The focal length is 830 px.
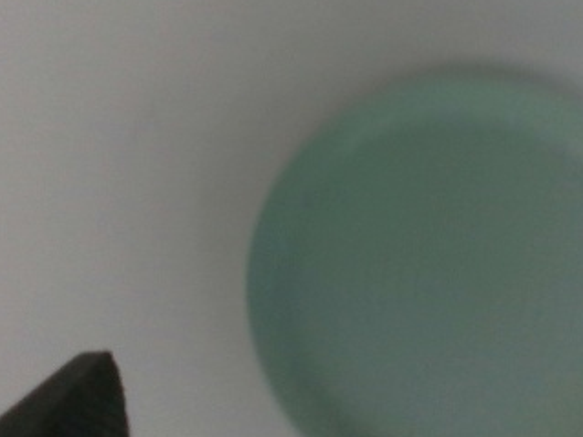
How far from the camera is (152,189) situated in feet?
1.198

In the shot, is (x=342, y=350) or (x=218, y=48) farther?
(x=218, y=48)

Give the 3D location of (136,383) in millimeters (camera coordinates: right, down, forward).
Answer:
(-62, 66, 343)

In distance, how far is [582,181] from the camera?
0.363 meters

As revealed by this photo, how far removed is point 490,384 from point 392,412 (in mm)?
42

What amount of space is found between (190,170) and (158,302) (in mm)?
59

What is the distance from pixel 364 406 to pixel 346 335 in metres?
0.030

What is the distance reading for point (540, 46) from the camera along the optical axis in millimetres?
381

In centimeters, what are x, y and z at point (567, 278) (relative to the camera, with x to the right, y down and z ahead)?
(11.9, 2.6, 35.0)

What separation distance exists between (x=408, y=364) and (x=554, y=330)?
6.4cm

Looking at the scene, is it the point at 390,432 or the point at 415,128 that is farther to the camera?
the point at 415,128

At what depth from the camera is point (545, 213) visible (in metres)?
0.359

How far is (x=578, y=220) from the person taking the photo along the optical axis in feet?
1.173

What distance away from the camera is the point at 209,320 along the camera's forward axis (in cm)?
34.8

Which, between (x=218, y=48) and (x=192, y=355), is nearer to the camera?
(x=192, y=355)

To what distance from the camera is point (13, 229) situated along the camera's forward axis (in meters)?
0.362

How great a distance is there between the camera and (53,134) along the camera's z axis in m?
0.372

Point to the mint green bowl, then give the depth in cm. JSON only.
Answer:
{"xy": [477, 289], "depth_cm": 34.9}
